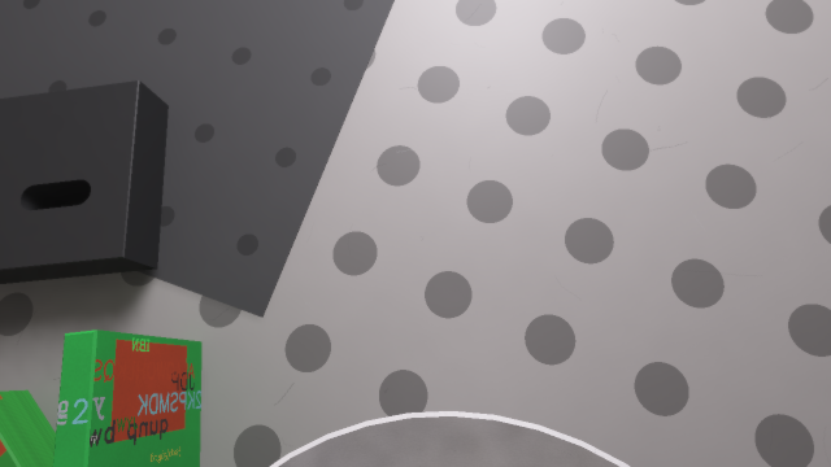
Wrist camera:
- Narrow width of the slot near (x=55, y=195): 0.5 inches
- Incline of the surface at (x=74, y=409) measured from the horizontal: 0°
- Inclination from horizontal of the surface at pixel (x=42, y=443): 90°
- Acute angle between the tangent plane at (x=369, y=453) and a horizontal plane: 56°
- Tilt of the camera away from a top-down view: 17°
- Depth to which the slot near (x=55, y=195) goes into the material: 0.9 inches
